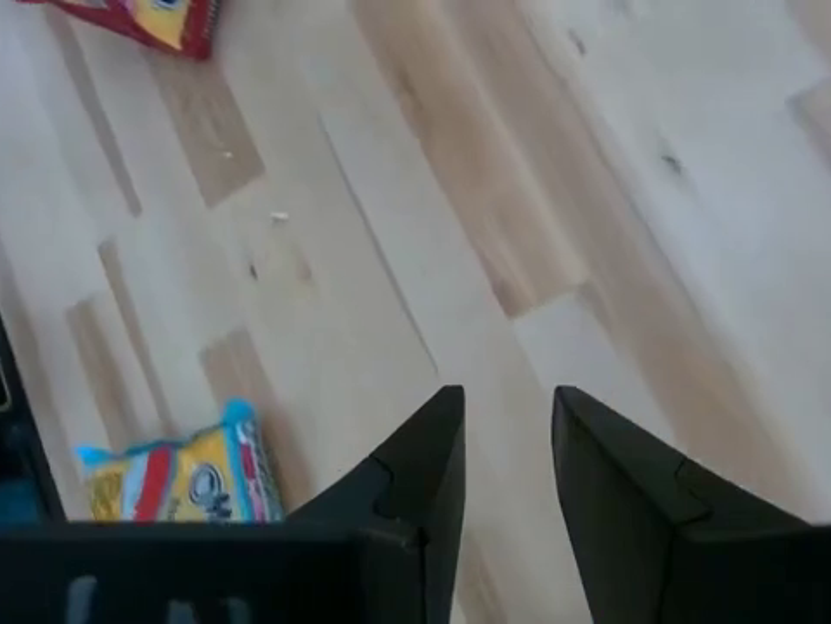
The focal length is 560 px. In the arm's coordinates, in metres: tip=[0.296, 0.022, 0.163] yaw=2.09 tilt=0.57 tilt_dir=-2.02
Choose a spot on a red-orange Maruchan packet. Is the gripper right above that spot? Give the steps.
Red-orange Maruchan packet: pixel (172, 25)
Where the gripper would land: (600, 389)
Gap right in the image ≈ -0.236 m
Gap up in the image ≈ 0.208 m
Image right, in the arm's axes = (cos(yaw), sin(yaw)) = (cos(2.09), sin(2.09)) = (-0.496, 0.868)
Image up, in the arm's axes = (-sin(yaw), cos(yaw)) = (-0.868, -0.496)
Move = gap right * image right + gap up * image up = -0.236 * (-0.496, 0.868) + 0.208 * (-0.868, -0.496) = (-0.063, -0.308) m
Goal = tip + move = (0.296, 0.022) + (-0.063, -0.308) = (0.233, -0.286) m
Distance to move = sqrt((-0.063)^2 + (-0.308)^2) = 0.314 m
Lined up (within 0.02 m)? 0.314 >= 0.02, so no
